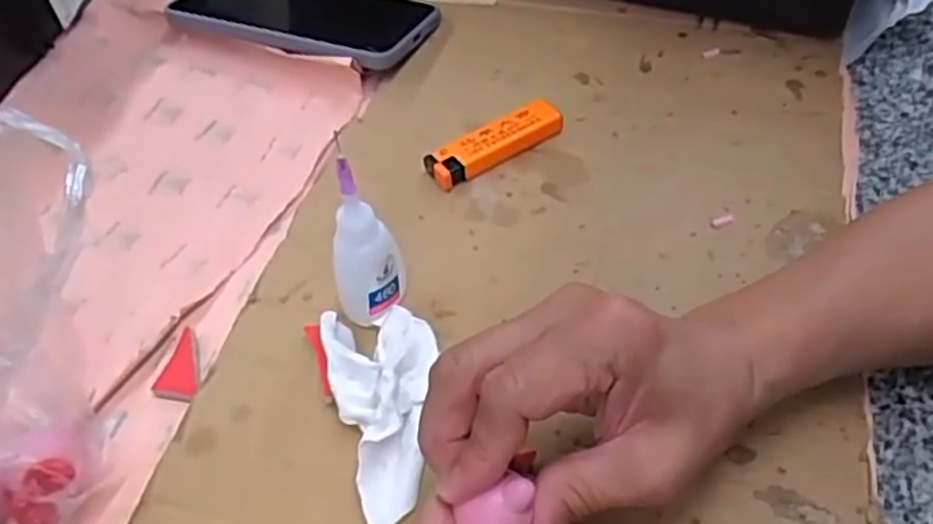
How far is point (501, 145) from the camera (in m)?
0.427
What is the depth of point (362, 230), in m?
0.333
